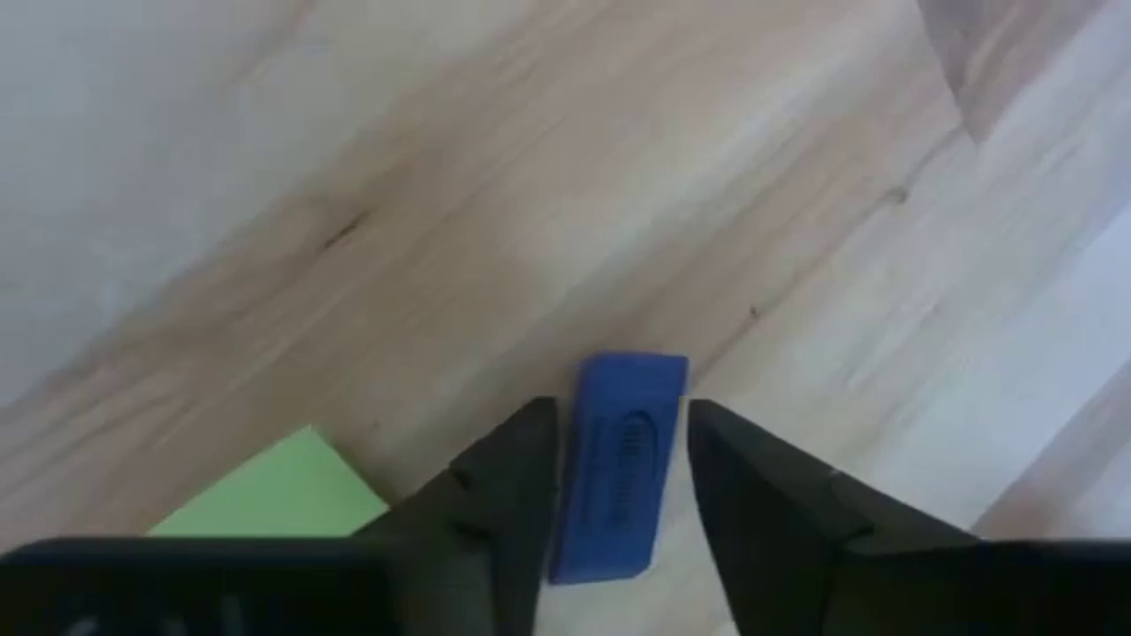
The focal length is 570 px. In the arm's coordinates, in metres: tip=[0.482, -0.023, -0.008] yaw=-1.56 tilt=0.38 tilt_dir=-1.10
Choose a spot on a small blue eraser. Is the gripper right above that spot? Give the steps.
Small blue eraser: at (617, 440)
Going straight down, the gripper lands at: (625, 420)
Gap right in the image ≈ -0.005 m
Gap up in the image ≈ 0.000 m
Image right, in the arm's axes = (cos(yaw), sin(yaw)) = (cos(-1.56), sin(-1.56)) = (0.011, -1.000)
Image up, in the arm's axes = (-sin(yaw), cos(yaw)) = (1.000, 0.011)
Move = gap right · image right + gap up · image up = -0.005 · (0.011, -1.000) + 0.000 · (1.000, 0.011) = (0.000, 0.005) m
New position = tip + move = (0.482, -0.023) + (0.000, 0.005) = (0.482, -0.018) m
Distance to move = √(0.000² + 0.005²) = 0.005 m
Lined up (within 0.02 m)? 0.005 < 0.02, so yes
